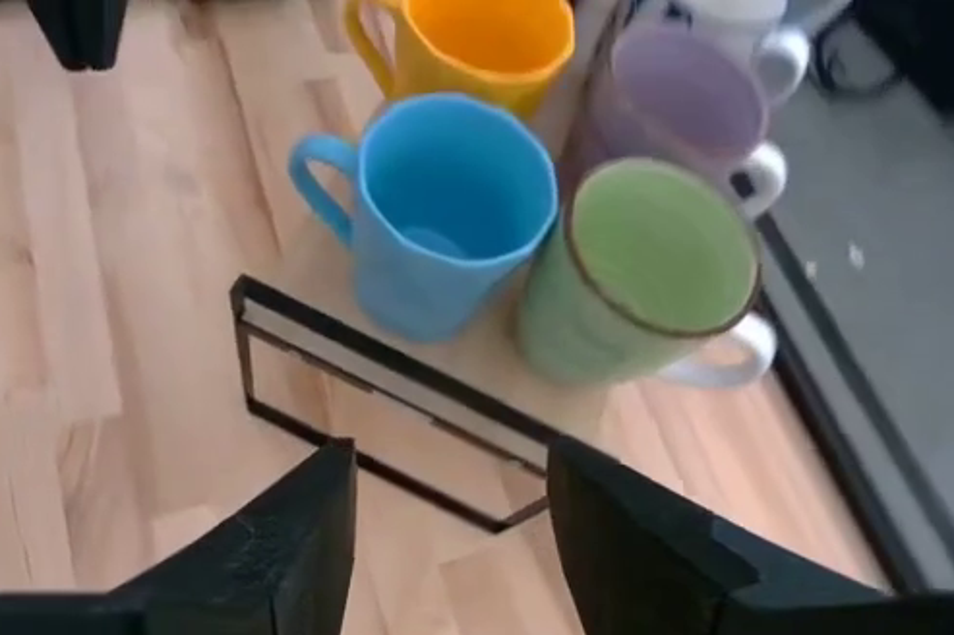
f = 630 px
Query: Reading this image like a line of Arabic text, which would you reach first, the blue mug at pixel [434, 184] or the green mug at pixel [643, 262]?
Result: The green mug
Query: Suppose the blue mug at pixel [434, 184] and the green mug at pixel [643, 262] trade spots. Would the blue mug at pixel [434, 184] then be the one farther right in the image?
Result: Yes
